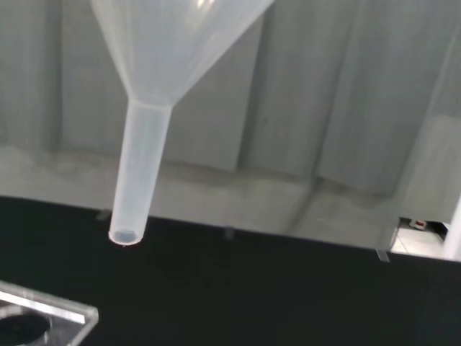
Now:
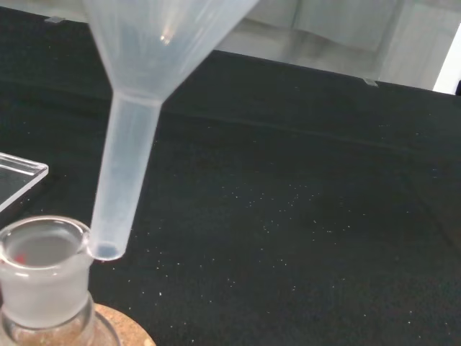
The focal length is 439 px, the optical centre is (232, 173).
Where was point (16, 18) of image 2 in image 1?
[72, 220]
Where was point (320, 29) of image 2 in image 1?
[337, 177]
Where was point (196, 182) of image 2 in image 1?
out of view
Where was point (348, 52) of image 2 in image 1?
[365, 195]
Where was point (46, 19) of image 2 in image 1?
[97, 215]
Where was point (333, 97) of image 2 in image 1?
[345, 293]
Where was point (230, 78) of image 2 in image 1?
[252, 278]
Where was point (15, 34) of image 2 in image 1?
[72, 248]
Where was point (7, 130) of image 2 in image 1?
out of view
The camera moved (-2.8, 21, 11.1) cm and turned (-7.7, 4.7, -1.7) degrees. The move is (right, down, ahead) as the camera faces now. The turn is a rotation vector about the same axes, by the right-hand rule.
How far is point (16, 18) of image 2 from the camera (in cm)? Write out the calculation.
Match in image 1: (72, 220)
Lens distortion: small
Corrected for the turn = (72, 220) rotated by (7.7, -4.7, 1.7) degrees = (30, 156)
Disparity in y = 156 − 18 = 138 px
Pixels from centre = 156 − 173 = -17 px
Depth = (focal length × move down − pixels from centre × move ahead) ÷ disparity = (439 × 21 − (-17) × 11.1) ÷ 138 = (9219 − (-188.7)) ÷ 138 = 9407.7 ÷ 138 = 68.2 cm
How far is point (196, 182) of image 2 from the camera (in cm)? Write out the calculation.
Match in image 1: out of view, so can't triangulate
Estimated depth ≈ 35.3 cm
